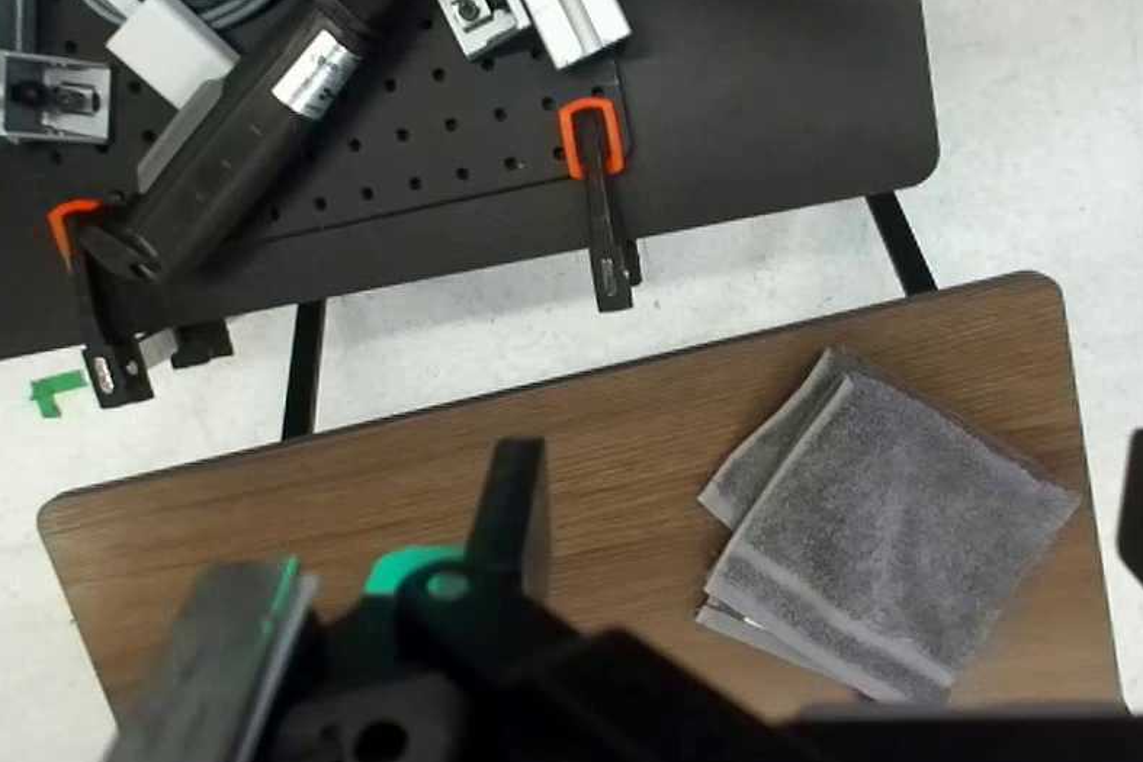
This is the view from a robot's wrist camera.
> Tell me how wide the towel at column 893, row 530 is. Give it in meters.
0.190 m
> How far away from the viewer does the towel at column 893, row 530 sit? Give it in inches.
25.3 in, roughly.
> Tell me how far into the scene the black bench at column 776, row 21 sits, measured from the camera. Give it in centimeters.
It's about 59.4 cm away.
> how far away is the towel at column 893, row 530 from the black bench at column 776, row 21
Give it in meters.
Approximately 0.306 m.
